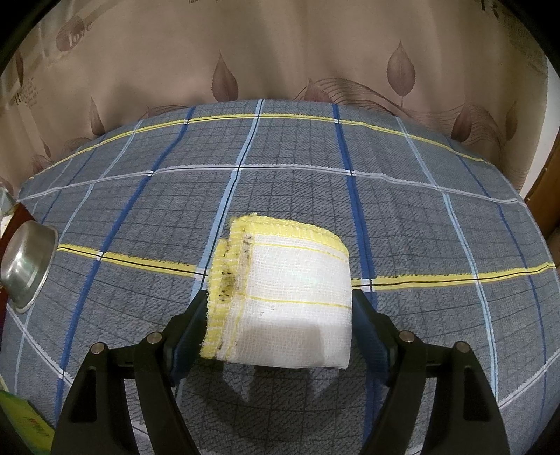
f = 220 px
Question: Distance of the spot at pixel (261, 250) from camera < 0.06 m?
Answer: no

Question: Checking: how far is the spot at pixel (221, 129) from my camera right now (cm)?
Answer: ~24.1 cm

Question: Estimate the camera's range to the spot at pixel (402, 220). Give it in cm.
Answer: ~15.2 cm

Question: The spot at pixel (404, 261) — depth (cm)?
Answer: ~13.0 cm

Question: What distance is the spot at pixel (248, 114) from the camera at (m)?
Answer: ~0.253 m

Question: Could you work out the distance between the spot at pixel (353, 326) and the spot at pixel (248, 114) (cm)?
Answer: ~27.2 cm

